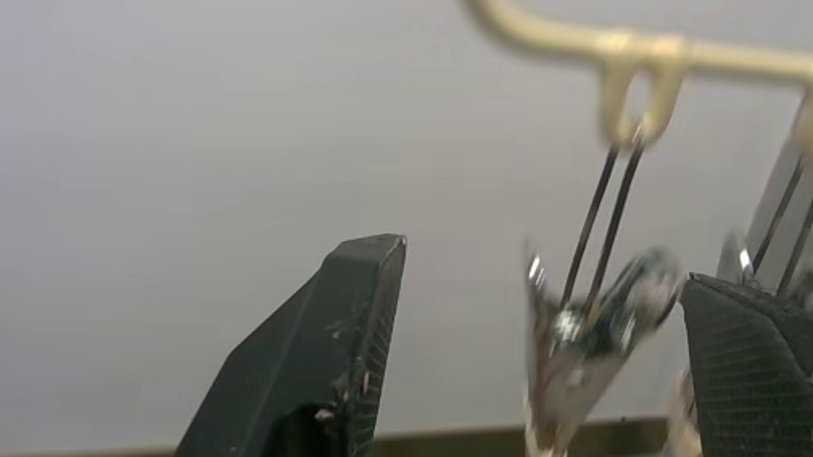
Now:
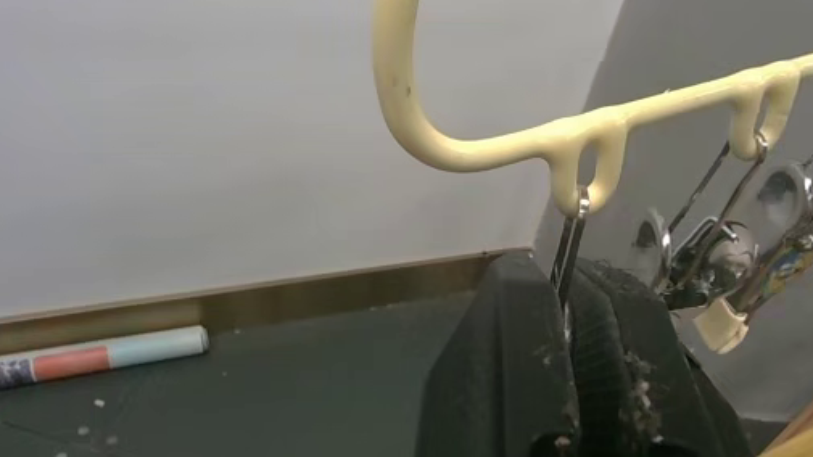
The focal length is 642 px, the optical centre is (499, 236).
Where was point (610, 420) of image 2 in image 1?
on the gripper
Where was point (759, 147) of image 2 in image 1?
moved
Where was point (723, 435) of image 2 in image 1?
on the gripper
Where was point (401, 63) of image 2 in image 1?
moved
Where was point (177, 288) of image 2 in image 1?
hidden
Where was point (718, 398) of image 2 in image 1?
on the gripper
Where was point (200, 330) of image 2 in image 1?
out of view
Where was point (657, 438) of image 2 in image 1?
on the gripper
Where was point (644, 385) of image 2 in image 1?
on the gripper
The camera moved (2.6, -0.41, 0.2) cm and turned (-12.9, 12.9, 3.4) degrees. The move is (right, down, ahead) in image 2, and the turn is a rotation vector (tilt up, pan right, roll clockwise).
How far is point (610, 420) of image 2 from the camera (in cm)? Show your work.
Match in image 1: it moves with the camera, so can't triangulate
Depth ≈ 6.7 cm
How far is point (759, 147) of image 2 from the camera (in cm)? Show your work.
Match in image 1: it moved, so can't triangulate
Depth ≈ 12.9 cm
